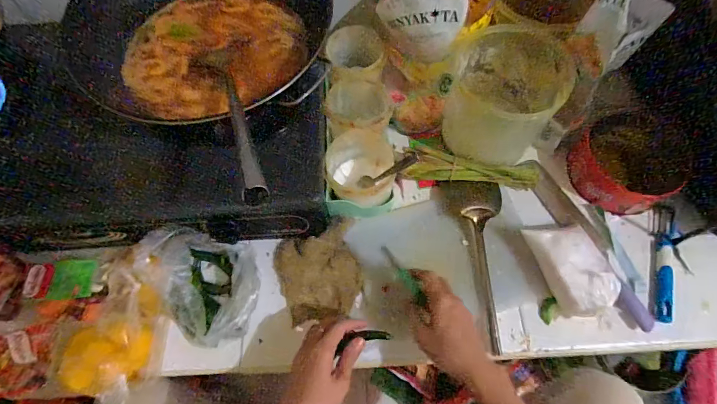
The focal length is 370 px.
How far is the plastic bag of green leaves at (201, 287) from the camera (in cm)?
52.4
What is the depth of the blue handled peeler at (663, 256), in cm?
55.2
